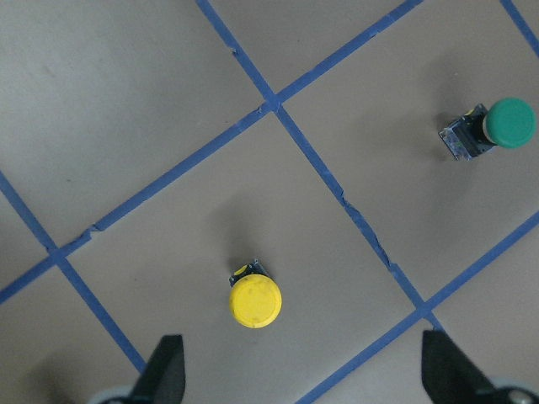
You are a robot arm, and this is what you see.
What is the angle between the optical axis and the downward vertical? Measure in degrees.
2

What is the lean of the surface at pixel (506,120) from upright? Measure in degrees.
82

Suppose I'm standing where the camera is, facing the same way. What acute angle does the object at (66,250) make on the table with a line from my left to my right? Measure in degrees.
35

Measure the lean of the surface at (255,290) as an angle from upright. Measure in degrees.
88

